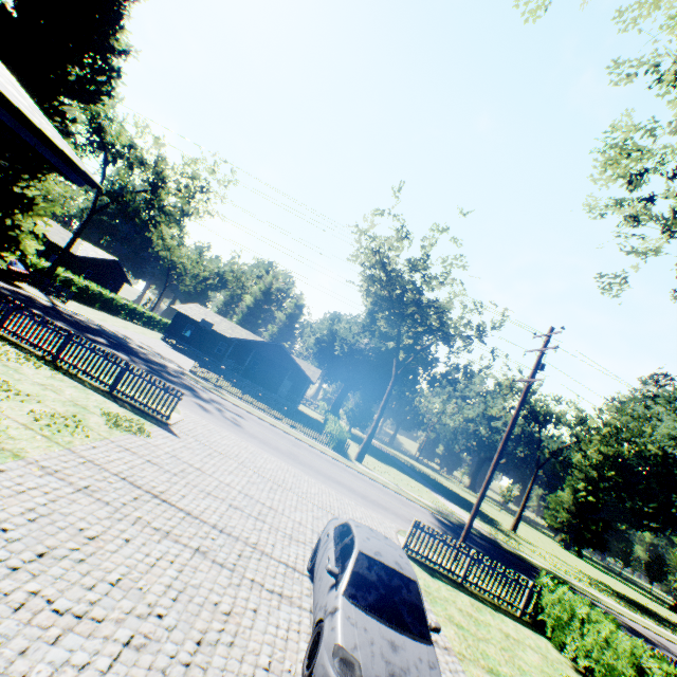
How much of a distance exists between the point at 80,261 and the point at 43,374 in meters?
40.3

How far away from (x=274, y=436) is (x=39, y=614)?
58.4 ft

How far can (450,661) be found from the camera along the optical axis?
7.38 metres

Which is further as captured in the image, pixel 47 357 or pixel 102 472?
pixel 47 357

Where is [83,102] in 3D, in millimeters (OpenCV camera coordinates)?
(-11367, -10520, 15062)

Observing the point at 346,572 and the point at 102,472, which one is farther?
the point at 102,472

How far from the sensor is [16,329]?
13.1 m

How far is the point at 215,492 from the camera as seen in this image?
9.38 meters

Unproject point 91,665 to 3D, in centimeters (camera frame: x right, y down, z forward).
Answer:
(-269, 357, 369)

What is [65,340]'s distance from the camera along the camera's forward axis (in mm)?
13125

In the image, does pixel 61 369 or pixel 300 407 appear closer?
pixel 61 369

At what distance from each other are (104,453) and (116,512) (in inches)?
97.8

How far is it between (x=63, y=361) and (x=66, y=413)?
16.0 ft

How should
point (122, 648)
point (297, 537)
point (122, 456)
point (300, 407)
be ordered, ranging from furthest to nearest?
1. point (300, 407)
2. point (297, 537)
3. point (122, 456)
4. point (122, 648)

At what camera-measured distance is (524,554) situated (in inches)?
1086

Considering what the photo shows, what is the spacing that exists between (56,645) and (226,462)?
8.60 meters

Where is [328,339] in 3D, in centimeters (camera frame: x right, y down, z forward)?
(-177, 9, 5947)

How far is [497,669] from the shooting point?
812cm

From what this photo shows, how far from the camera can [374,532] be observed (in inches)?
296

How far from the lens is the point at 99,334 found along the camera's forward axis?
944 inches

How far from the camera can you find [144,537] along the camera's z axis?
6.11 metres

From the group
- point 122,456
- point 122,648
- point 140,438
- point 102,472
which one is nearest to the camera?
point 122,648

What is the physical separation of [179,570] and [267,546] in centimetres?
267
